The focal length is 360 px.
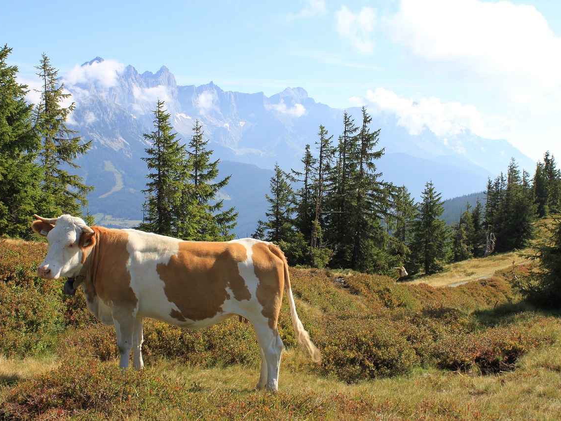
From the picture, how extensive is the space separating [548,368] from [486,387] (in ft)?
5.57

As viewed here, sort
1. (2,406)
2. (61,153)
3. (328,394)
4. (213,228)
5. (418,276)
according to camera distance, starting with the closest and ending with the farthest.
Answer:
(2,406) < (328,394) < (61,153) < (213,228) < (418,276)

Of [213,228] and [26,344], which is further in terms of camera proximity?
[213,228]

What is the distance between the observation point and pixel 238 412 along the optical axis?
416 centimetres

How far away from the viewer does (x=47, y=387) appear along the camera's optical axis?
169 inches

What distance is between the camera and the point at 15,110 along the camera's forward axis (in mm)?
19241

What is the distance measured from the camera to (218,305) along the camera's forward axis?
5.33 metres

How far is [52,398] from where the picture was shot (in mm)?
4127

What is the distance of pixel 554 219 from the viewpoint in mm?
14218

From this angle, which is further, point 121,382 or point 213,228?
point 213,228

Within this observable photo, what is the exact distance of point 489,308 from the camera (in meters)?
14.4

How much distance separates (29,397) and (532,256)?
16.8 meters

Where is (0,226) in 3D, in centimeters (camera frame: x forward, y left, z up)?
(1747, 1328, -77)

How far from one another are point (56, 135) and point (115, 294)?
2917 centimetres

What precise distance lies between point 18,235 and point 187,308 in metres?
16.8

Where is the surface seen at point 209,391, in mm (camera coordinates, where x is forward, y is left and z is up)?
(5349, 1031, -2654)

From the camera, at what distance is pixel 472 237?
7865cm

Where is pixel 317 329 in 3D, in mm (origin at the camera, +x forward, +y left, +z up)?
(9540, -963, -3136)

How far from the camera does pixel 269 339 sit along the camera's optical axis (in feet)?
17.8

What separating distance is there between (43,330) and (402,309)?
12.2m

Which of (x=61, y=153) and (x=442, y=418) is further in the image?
(x=61, y=153)

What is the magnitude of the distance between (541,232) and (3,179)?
25.2 m

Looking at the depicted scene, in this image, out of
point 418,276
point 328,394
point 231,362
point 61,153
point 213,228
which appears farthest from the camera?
point 418,276
